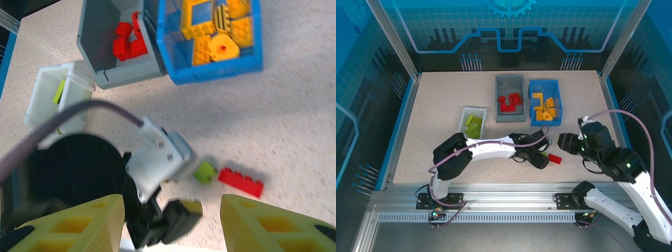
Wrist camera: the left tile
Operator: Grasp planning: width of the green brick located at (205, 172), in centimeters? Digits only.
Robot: 2.9
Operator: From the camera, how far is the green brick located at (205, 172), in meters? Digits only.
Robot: 0.321
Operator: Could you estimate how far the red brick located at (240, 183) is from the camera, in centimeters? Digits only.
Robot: 29.6
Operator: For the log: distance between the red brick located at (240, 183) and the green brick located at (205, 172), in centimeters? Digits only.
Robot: 5.5
